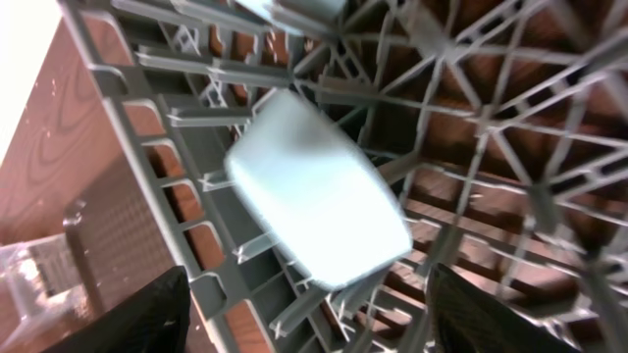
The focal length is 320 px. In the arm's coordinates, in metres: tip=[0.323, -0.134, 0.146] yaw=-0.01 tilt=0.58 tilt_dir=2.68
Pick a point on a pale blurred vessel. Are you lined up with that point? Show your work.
Pale blurred vessel: at (316, 200)
Where the gripper would land: (376, 232)
Offset right in the picture ≈ -0.024 m
Offset up in the picture ≈ 0.014 m
Picture right, in the arm's axes = (cos(yaw), sin(yaw)) = (cos(-0.01), sin(-0.01)) = (1.000, -0.010)
Picture up, in the arm's axes = (-sin(yaw), cos(yaw)) = (0.010, 1.000)
Move = offset right × picture right + offset up × picture up = -0.024 × (1.000, -0.010) + 0.014 × (0.010, 1.000) = (-0.024, 0.014) m
Target = tip + move = (0.323, -0.134) + (-0.024, 0.014) = (0.299, -0.120) m
Distance to move = √((-0.024)² + 0.014²) = 0.028 m
Lined up (within 0.02 m)? 0.028 ≥ 0.02, so no
